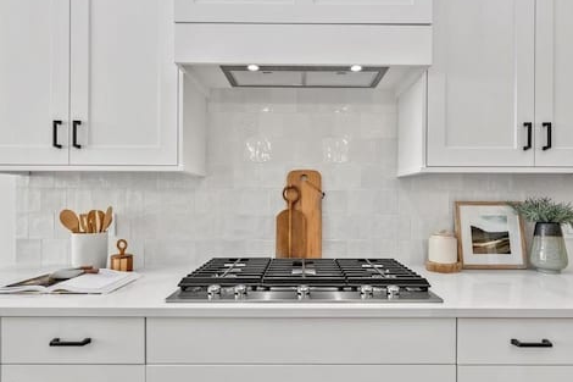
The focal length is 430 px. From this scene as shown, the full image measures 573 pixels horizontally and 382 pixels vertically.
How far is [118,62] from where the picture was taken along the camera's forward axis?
1715 millimetres

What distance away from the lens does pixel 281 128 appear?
2.09 m

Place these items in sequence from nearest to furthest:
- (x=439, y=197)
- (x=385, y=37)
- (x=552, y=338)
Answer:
(x=552, y=338) < (x=385, y=37) < (x=439, y=197)

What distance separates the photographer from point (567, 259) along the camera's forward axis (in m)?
1.86

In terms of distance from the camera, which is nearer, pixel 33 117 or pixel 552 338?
pixel 552 338

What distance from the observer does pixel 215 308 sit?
132 centimetres

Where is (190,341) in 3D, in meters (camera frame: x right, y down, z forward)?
(-0.29, 0.46, 1.32)

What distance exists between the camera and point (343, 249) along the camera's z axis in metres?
2.06

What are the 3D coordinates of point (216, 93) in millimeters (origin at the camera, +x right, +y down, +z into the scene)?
(-330, -460, 2089)

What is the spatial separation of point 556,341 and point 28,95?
80.8 inches

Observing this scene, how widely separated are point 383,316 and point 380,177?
0.90 m

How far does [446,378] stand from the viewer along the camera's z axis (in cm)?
130

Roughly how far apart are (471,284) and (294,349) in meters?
0.75

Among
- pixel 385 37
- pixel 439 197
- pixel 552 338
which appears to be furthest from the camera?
pixel 439 197

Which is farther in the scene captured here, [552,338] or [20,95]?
[20,95]

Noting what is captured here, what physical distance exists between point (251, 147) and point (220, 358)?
106 cm

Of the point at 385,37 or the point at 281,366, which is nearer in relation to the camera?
the point at 281,366

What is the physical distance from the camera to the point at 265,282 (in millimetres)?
1468

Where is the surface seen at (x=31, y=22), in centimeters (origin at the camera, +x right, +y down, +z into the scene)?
(-98, -64, 173)

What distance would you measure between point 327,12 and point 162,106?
0.72m

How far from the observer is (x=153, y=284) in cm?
164

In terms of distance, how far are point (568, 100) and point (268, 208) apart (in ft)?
4.37

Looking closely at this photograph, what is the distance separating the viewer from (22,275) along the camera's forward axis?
6.10 ft
